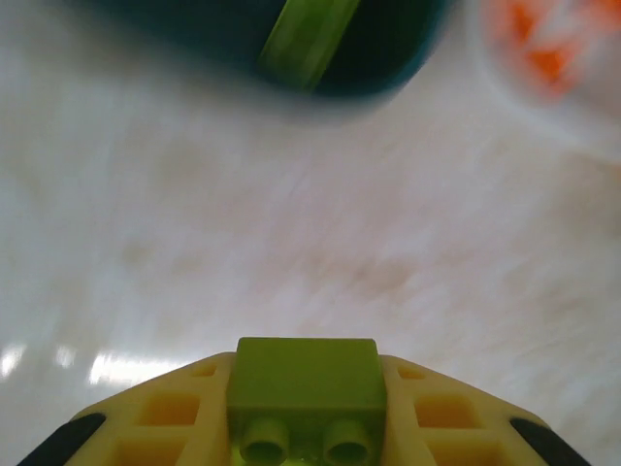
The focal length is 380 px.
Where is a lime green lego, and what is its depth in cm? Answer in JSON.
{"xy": [307, 398], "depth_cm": 7.1}
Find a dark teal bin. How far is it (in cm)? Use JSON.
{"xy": [386, 41], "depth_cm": 17.4}
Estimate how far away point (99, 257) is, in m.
0.19
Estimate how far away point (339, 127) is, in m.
0.22
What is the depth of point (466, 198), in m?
0.25
